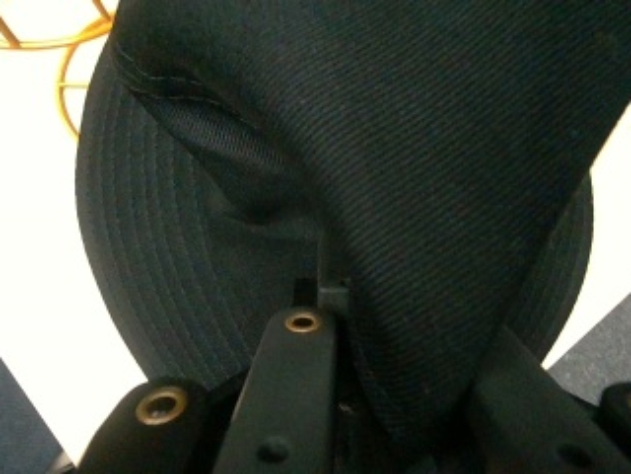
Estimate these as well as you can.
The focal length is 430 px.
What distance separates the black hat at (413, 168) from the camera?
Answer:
~6.2 cm
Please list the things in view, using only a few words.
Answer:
Black hat, gripper, white surface, yellow wire object, grey carpet
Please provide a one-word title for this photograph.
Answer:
Hat
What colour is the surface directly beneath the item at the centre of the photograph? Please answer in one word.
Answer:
White
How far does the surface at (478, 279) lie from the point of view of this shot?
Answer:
~6.2 cm
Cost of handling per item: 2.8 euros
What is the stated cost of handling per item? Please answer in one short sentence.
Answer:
The stated cost of handling is 2.8 euros per item.
